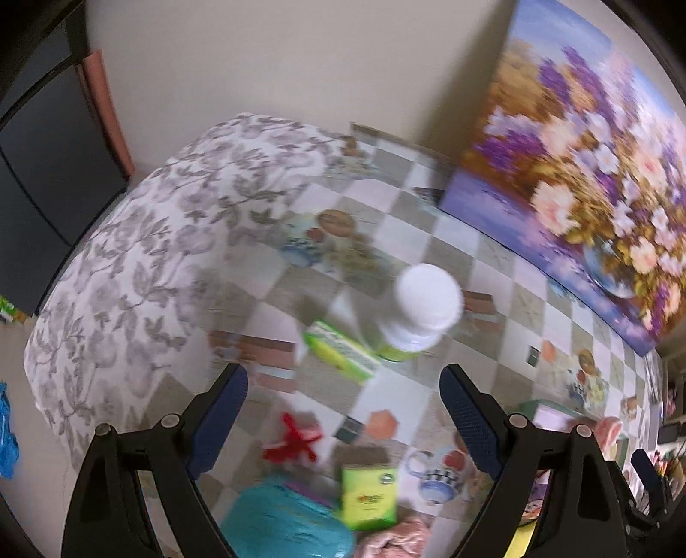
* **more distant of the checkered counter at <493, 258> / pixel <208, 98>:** pixel <208, 98>
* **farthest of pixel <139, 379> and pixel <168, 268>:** pixel <168, 268>
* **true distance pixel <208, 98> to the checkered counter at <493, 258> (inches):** 28
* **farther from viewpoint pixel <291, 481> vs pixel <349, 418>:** pixel <349, 418>
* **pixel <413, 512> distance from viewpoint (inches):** 7
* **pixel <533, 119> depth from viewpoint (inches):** 8
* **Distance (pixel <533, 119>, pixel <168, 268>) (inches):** 19
